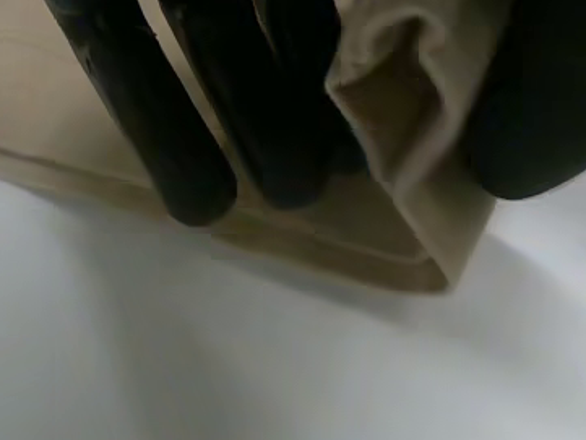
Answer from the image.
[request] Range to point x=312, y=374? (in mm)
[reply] About 195 mm
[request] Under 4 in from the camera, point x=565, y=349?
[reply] No
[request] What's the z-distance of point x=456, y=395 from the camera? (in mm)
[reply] About 186 mm
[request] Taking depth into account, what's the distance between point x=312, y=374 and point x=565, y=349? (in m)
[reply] About 0.078 m
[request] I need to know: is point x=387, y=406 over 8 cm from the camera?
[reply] Yes
